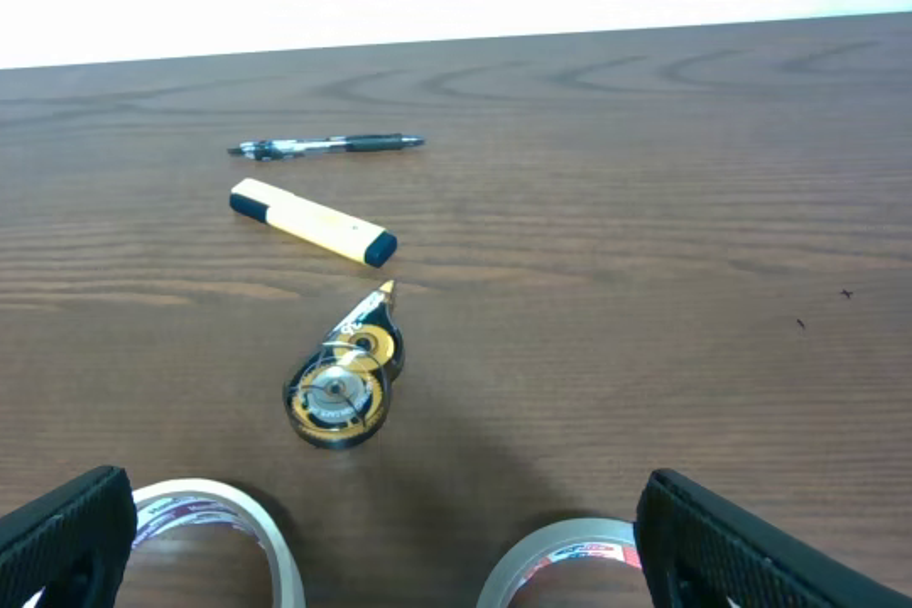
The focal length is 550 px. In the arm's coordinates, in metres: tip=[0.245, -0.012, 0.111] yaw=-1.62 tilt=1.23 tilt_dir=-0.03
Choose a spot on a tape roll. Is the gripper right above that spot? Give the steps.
Tape roll: at (573, 539)
Spot straight below the gripper: below the image
Gap right in the image ≈ 0.066 m
Gap up in the image ≈ 0.036 m
Image right, in the arm's axes = (cos(yaw), sin(yaw)) = (cos(-1.62), sin(-1.62)) = (-0.049, -0.999)
Image up, in the arm's axes = (-sin(yaw), cos(yaw)) = (0.999, -0.049)
Move = gap right * image right + gap up * image up = 0.066 * (-0.049, -0.999) + 0.036 * (0.999, -0.049) = (0.033, -0.068) m
New position = tip + move = (0.245, -0.012) + (0.033, -0.068) = (0.278, -0.080) m
Distance to move = sqrt(0.033^2 + (-0.068)^2) = 0.076 m
Lined up (within 0.02 m)? 0.076 >= 0.02, so no
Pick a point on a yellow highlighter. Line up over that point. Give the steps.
Yellow highlighter: at (352, 237)
Spot straight below the gripper: below the image
Gap right in the image ≈ -0.021 m
Gap up in the image ≈ 0.207 m
Image right, in the arm's axes = (cos(yaw), sin(yaw)) = (cos(-1.62), sin(-1.62)) = (-0.049, -0.999)
Image up, in the arm's axes = (-sin(yaw), cos(yaw)) = (0.999, -0.049)
Move = gap right * image right + gap up * image up = -0.021 * (-0.049, -0.999) + 0.207 * (0.999, -0.049) = (0.208, 0.011) m
New position = tip + move = (0.245, -0.012) + (0.208, 0.011) = (0.453, -0.001) m
Distance to move = sqrt(0.208^2 + 0.011^2) = 0.208 m
Lined up to begin with (within 0.02 m)? 0.208 >= 0.02, so no
